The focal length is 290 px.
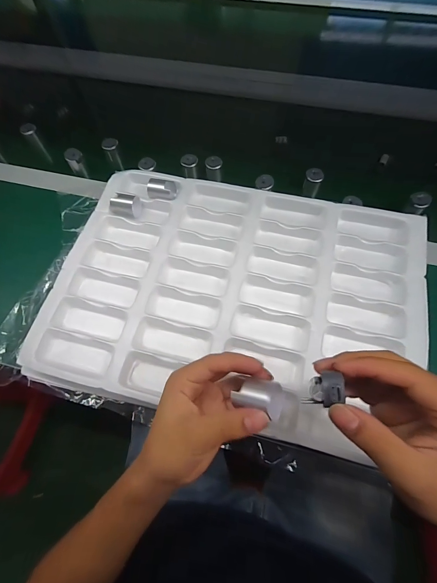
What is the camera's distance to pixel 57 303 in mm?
372

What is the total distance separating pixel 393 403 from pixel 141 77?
1190mm

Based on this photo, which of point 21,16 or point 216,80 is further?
point 21,16

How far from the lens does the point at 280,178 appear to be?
42.24 inches

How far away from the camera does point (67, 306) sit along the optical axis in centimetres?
38.2

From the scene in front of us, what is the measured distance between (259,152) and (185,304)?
885 millimetres

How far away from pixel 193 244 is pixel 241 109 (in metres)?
0.85

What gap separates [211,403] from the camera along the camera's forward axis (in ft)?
0.93

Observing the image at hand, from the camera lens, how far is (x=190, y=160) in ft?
1.68

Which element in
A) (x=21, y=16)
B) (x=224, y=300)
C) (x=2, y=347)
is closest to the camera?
(x=224, y=300)

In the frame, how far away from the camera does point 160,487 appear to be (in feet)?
0.83

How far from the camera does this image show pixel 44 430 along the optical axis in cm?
97.2

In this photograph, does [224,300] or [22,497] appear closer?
[224,300]

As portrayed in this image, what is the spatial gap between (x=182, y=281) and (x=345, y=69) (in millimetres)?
2236

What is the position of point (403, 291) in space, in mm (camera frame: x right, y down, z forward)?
(232, -1, 373)

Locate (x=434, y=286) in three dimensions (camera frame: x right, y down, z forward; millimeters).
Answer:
(520, -13, 715)

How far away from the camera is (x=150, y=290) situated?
38.0cm

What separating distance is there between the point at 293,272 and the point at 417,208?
0.24 metres

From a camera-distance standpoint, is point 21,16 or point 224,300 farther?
point 21,16

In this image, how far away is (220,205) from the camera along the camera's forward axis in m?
0.44

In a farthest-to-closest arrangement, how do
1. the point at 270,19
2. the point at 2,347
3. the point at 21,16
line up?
the point at 270,19
the point at 21,16
the point at 2,347

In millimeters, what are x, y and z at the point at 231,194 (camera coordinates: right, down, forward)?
(19, -147, 446)

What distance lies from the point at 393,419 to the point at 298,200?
307mm
